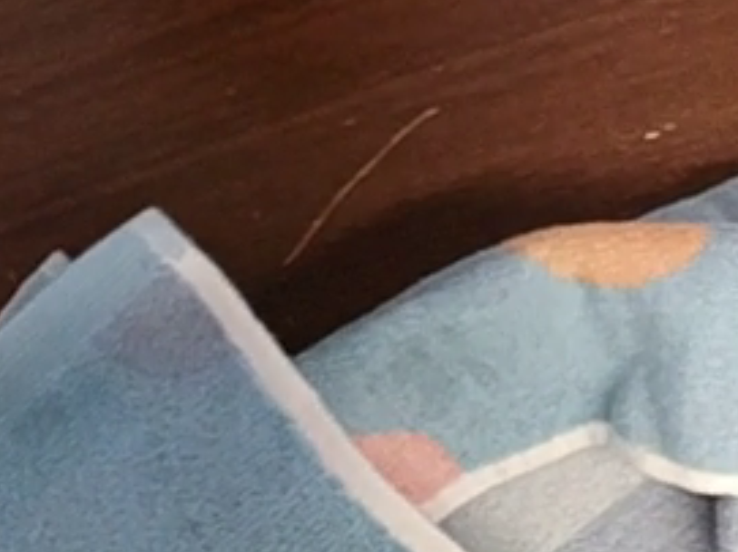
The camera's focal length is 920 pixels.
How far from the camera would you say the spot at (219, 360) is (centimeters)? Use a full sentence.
By my estimate, the spot at (219, 360) is 17.5 cm from the camera.
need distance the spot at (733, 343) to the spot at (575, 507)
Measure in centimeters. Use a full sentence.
The distance of the spot at (733, 343) from the spot at (575, 507) is about 5.6 cm.
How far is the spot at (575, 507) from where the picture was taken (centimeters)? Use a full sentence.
The camera sees the spot at (575, 507) at a depth of 20.7 cm.
